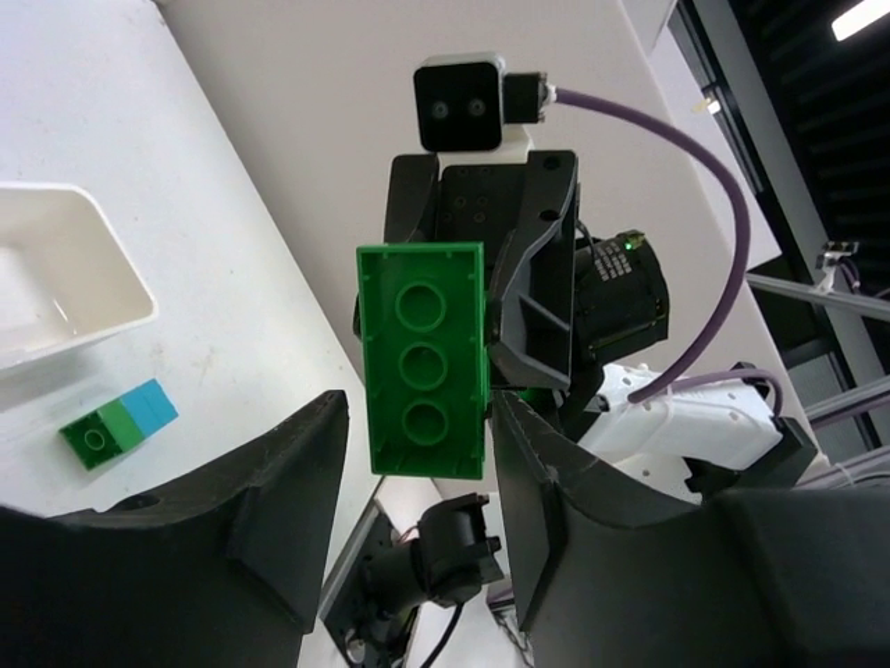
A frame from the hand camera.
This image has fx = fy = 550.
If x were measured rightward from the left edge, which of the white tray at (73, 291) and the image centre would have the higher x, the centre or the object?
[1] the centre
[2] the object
[1]
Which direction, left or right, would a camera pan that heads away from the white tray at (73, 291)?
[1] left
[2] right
[2]
